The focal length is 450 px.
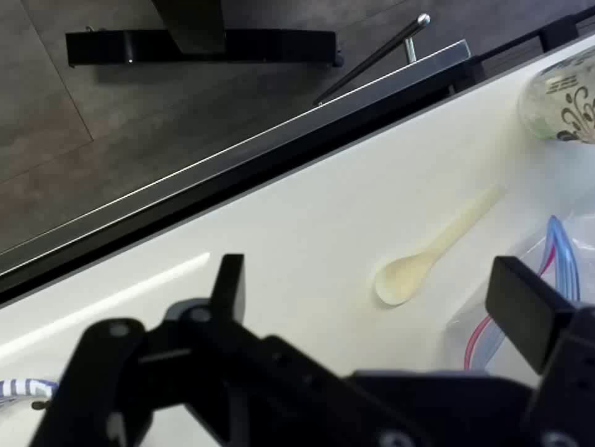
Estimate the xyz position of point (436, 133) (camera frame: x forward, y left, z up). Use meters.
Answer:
(0.388, -0.116, 0.075)

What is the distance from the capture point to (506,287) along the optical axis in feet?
0.495

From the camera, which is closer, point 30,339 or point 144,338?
point 144,338

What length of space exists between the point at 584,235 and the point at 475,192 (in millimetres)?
86

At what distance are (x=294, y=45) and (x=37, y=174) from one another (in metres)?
0.720

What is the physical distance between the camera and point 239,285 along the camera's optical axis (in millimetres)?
138

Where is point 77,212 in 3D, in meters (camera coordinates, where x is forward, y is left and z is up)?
(1.155, 0.570, 0.030)

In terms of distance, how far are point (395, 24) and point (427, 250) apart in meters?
0.962

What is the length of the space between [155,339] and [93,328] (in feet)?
0.049

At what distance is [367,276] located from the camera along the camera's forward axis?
0.397 metres

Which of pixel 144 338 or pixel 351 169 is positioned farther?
pixel 351 169

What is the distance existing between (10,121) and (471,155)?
1135 millimetres

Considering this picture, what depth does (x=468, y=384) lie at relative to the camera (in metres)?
0.095

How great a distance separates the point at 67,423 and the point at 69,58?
1112 millimetres

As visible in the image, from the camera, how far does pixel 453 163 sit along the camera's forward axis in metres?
0.393

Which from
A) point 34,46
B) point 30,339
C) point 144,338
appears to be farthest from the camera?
point 34,46

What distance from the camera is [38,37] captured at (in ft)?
3.563

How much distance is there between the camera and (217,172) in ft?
1.338

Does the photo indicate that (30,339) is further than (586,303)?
Yes

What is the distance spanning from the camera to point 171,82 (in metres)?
1.143

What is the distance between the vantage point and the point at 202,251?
37.6 cm

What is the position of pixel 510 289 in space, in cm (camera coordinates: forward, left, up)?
(14.8, -6.8, -2.1)

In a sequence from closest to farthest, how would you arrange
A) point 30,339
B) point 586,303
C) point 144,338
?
point 144,338
point 586,303
point 30,339
